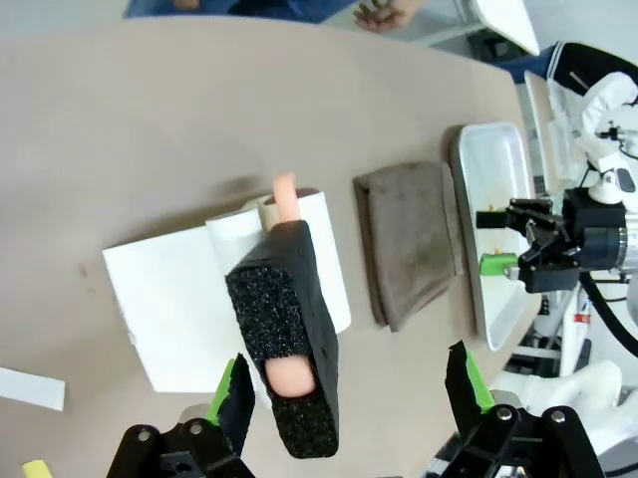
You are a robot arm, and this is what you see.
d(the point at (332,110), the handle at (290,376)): 27 centimeters
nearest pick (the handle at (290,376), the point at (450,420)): the handle at (290,376)
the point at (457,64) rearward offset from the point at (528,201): 13 centimeters
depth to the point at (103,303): 20 centimeters
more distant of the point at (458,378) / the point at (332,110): the point at (332,110)
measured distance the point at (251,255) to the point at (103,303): 14 centimeters
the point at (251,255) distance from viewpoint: 12 centimeters
